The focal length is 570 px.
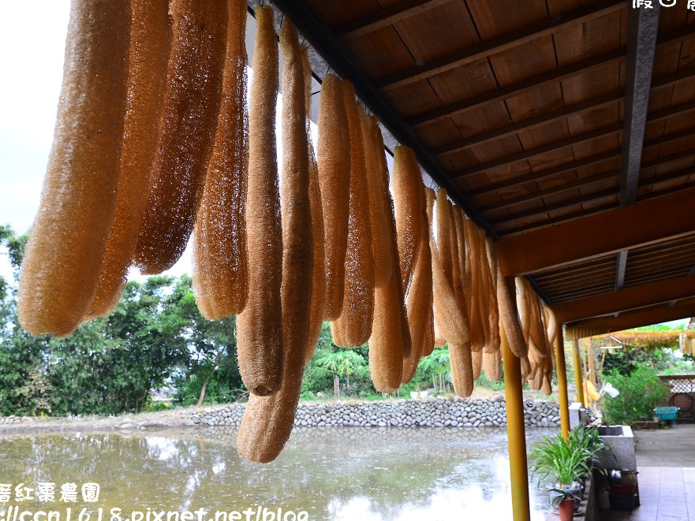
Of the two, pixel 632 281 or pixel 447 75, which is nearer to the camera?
pixel 447 75

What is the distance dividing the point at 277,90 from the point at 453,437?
24.1 metres

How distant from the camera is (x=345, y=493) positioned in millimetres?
14780

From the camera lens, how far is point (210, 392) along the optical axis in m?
23.3

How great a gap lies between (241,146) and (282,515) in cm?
1434

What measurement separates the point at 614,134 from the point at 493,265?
1.13 metres

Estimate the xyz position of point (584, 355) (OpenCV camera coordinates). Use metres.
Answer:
(10.09, 4.06, 24.48)

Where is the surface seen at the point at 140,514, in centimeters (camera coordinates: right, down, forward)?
(-518, 637, 1435)

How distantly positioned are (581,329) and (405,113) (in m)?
10.6

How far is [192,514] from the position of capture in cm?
1407

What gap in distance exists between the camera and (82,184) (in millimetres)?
630

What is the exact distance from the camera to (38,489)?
17.5 meters

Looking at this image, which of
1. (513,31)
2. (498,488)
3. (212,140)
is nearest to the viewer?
(212,140)

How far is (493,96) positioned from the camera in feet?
8.53

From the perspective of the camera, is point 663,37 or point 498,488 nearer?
point 663,37

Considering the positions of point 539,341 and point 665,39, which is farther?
point 539,341

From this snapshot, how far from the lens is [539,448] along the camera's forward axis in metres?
8.37

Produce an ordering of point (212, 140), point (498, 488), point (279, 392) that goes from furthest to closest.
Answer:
point (498, 488) > point (279, 392) > point (212, 140)

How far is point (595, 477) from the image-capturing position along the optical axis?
827cm

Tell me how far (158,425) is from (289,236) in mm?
26045

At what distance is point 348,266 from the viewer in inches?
55.9

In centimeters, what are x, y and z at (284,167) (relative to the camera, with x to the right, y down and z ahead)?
(-13, -19, 115)

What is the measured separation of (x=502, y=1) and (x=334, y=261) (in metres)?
1.26
